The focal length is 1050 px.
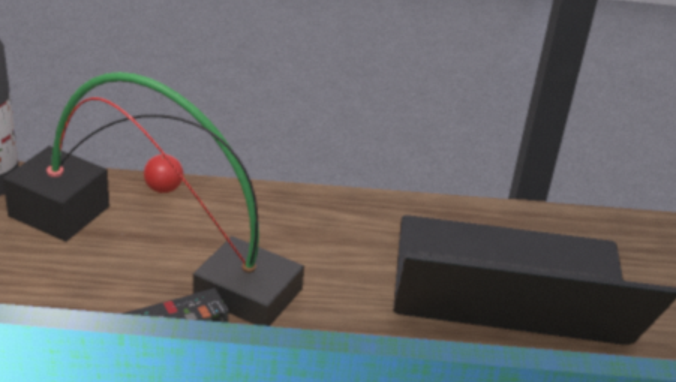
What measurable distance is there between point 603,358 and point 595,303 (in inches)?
22.92

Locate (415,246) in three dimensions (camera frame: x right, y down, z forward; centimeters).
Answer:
(11.3, 8.1, 155.1)

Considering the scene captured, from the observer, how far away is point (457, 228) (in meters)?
1.594

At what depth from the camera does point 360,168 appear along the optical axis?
9.378ft

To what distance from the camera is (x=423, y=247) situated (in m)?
1.549

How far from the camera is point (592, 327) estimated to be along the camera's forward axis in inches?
54.77

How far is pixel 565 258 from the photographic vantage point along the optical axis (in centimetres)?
155.7

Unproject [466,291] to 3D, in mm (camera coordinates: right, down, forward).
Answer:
(161, 126, 1333)

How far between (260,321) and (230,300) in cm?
4.9

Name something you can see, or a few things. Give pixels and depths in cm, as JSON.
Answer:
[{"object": "laptop", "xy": [519, 286], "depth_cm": 129.7}]

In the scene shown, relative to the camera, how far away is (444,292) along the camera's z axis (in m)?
1.348

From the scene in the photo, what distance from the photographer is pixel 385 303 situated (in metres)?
1.462

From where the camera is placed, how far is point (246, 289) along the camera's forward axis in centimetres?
139.0

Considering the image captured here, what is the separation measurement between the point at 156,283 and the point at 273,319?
17.9 centimetres

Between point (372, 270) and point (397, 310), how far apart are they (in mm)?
102
